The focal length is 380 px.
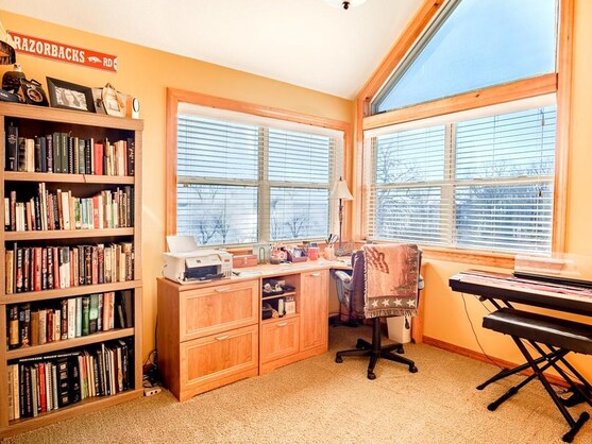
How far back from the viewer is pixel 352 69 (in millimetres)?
3821

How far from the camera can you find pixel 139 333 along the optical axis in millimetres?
2601

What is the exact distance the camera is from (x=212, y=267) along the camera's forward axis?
2.75 m

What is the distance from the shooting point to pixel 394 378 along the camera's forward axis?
2.88 m

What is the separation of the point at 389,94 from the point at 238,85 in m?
1.66

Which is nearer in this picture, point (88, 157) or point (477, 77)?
point (88, 157)

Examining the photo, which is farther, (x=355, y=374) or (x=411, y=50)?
(x=411, y=50)

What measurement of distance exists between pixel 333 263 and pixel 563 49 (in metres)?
2.39

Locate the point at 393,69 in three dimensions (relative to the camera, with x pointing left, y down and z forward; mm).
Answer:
(-1001, -1558, 3885)

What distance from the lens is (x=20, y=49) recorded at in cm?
240

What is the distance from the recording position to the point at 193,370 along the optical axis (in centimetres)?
261

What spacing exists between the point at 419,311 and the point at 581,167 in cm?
176

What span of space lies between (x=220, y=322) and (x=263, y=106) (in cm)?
195

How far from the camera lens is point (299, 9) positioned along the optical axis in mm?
2957

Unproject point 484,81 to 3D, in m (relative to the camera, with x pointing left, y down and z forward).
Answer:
(-1.60, -1.20, 3.21)

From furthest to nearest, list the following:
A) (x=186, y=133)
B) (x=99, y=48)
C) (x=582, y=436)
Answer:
(x=186, y=133) → (x=99, y=48) → (x=582, y=436)

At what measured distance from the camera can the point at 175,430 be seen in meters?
2.23

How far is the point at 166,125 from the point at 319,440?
7.87ft

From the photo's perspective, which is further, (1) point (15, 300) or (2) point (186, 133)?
(2) point (186, 133)

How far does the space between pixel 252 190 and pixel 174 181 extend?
2.60 feet

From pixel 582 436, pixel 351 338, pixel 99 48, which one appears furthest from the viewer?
pixel 351 338

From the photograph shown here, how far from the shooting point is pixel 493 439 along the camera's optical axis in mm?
2124

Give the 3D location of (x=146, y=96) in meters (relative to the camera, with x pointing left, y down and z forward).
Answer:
(1.11, -0.93, 2.86)
